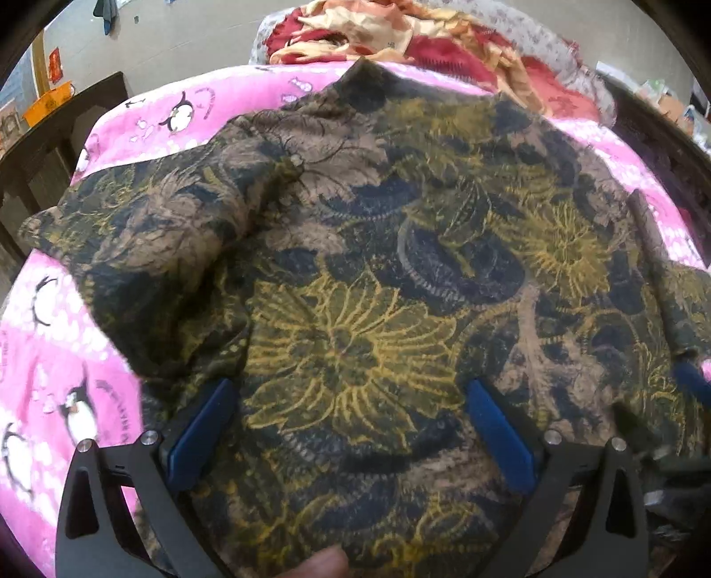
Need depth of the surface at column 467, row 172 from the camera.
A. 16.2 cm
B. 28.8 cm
A

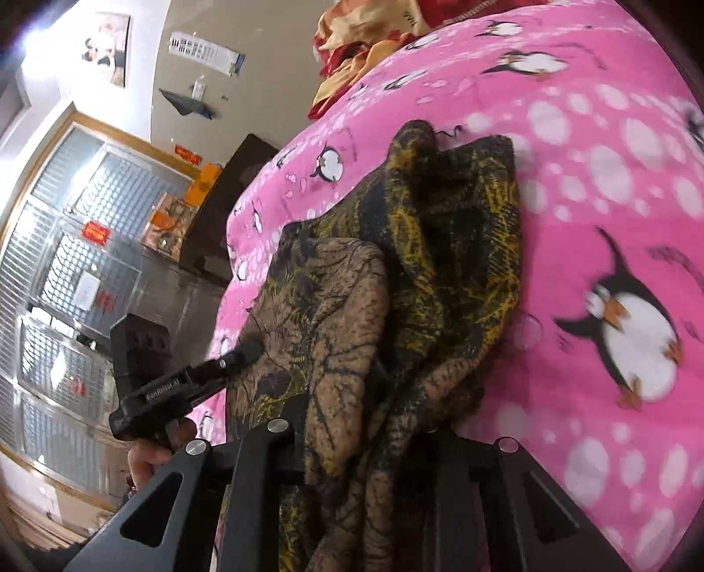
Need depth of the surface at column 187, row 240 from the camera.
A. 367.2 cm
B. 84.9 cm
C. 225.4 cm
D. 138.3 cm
D

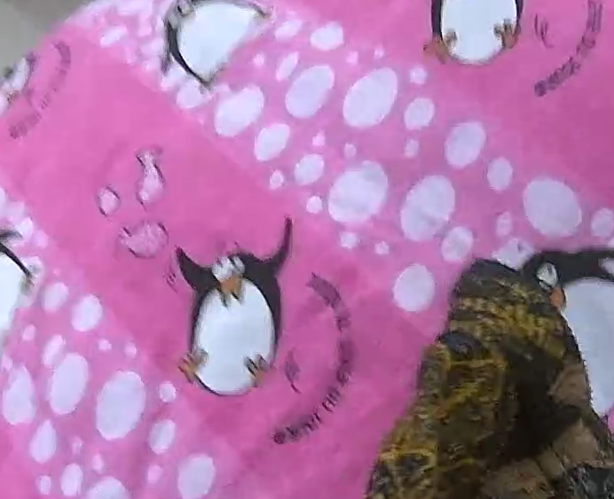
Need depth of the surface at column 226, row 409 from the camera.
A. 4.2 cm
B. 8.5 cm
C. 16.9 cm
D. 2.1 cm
C

